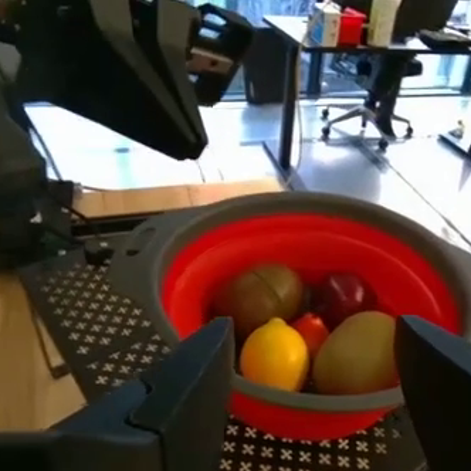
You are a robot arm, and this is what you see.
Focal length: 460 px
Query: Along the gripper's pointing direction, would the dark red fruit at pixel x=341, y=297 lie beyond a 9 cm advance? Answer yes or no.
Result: yes
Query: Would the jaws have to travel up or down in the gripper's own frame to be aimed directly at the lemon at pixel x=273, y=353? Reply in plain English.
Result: For pointing at the lemon at pixel x=273, y=353, the required vertical shift in the tool frame is down.
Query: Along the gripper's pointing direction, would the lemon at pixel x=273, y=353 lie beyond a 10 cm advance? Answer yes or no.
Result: yes
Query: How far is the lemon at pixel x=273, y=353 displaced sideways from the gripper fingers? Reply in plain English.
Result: I need to move sideways to line up with the lemon at pixel x=273, y=353, and the move is 1.4 cm to the left.
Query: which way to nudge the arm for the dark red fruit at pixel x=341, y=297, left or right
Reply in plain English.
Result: To bring the tool in line with the dark red fruit at pixel x=341, y=297, nudge it right.
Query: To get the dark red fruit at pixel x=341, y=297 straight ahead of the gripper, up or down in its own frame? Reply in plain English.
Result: For pointing at the dark red fruit at pixel x=341, y=297, the required vertical shift in the end effector's frame is down.
